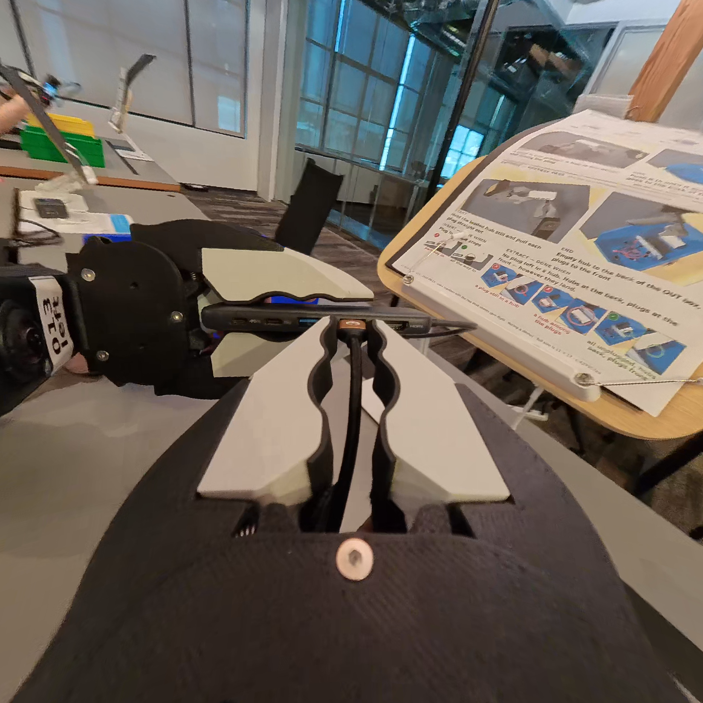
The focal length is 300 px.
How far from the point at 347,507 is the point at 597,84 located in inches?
170.31

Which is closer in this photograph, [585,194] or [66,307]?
[66,307]

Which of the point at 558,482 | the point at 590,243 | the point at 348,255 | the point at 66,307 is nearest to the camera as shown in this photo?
the point at 558,482

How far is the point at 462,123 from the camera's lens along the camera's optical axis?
465.9cm

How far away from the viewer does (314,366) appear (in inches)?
3.94

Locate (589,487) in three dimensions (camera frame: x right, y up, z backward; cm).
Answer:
(30.6, -17.5, -38.9)

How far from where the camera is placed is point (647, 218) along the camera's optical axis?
0.286 meters

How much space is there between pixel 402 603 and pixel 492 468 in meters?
0.036

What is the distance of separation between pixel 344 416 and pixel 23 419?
0.327 meters

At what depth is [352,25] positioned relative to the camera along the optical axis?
178.25 inches

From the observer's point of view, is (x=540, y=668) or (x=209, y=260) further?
(x=209, y=260)

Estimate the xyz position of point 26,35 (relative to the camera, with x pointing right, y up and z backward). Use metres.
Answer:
(-3.224, 3.136, -3.017)

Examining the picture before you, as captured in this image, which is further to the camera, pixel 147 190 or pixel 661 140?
pixel 147 190

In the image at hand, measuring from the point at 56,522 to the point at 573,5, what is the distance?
15.732 ft

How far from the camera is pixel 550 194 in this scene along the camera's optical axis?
1.106ft

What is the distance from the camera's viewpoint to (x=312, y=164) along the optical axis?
4.275 ft

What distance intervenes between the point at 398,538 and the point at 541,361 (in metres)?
0.256

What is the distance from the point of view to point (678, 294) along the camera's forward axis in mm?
251

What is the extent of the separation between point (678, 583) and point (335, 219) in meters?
5.125

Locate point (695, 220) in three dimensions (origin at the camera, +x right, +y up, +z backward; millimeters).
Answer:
(308, 118, -271)

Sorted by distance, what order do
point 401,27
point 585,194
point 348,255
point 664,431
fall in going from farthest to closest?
point 401,27 → point 348,255 → point 585,194 → point 664,431

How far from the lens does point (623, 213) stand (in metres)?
0.297

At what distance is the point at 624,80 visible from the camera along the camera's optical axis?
2.702m
